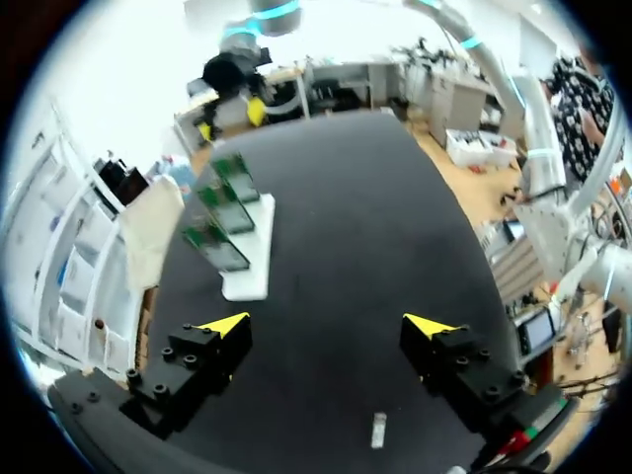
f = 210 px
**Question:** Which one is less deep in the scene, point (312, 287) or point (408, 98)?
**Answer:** Point (312, 287)

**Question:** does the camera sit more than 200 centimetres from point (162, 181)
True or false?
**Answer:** False

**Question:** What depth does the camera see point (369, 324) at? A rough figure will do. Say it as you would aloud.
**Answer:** Twenty-seven centimetres

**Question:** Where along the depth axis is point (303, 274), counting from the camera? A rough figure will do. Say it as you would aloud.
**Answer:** Thirty-three centimetres

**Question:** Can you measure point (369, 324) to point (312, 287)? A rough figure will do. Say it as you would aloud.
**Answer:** Ten centimetres

